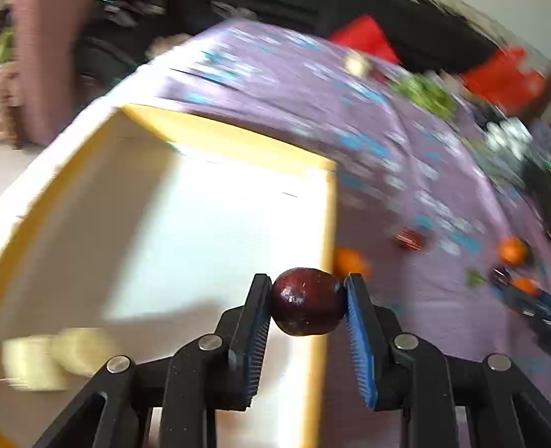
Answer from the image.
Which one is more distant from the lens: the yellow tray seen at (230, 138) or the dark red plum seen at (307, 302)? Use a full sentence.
Between the yellow tray seen at (230, 138) and the dark red plum seen at (307, 302), the one lying at greater depth is the yellow tray.
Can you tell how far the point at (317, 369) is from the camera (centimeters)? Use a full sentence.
The distance from the camera to the point at (317, 369) is 16.7 cm.
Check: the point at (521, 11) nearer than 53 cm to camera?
no
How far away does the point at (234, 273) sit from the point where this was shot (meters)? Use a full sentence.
The range from the camera to the point at (234, 273) is 0.237 m.
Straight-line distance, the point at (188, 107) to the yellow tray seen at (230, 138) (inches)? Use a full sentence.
Going straight from the point at (188, 107) to the yellow tray seen at (230, 138) covers 3.6 in.
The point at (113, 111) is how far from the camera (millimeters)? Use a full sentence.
The point at (113, 111) lies at roughly 263 mm from the camera.
